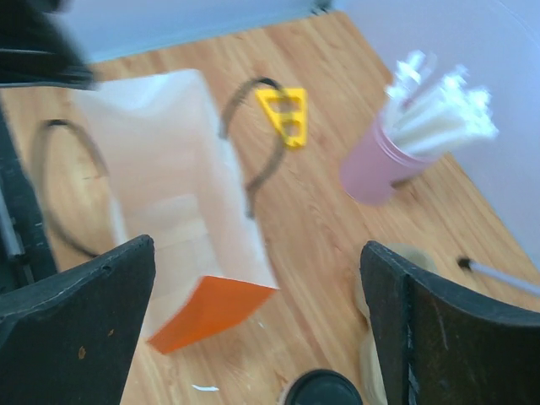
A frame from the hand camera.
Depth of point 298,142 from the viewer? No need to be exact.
Roughly 25 in.
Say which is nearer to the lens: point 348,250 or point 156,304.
Point 156,304.
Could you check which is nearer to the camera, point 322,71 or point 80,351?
Point 80,351.
